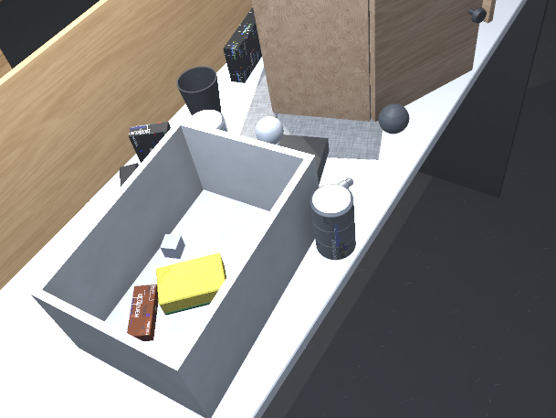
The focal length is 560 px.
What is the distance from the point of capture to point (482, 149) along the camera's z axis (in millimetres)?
2018

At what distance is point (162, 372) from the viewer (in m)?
0.710

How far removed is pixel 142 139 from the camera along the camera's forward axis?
1.089m

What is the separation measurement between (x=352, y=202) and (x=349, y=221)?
0.106 ft

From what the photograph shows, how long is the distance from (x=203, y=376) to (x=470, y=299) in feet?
4.525

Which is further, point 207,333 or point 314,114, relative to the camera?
point 314,114

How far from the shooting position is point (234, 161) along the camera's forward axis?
0.952 meters

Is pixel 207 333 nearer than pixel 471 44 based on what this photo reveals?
Yes

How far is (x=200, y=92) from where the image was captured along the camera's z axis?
1.104 meters

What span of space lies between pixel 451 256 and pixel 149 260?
1328 millimetres

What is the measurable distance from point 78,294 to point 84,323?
123 millimetres

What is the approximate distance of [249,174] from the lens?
3.144 feet

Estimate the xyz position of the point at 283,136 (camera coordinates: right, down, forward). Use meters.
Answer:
(0.010, -0.140, 1.088)

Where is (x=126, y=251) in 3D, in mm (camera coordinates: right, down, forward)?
(-251, 70, 913)

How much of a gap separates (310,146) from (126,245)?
1.276 feet

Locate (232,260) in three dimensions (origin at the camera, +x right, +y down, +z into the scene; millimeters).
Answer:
(-78, 88, 960)

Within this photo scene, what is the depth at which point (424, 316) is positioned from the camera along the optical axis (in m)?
1.880

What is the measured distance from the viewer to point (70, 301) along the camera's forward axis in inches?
32.50

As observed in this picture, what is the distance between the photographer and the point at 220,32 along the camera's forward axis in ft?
5.570

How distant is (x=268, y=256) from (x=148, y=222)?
25.2cm
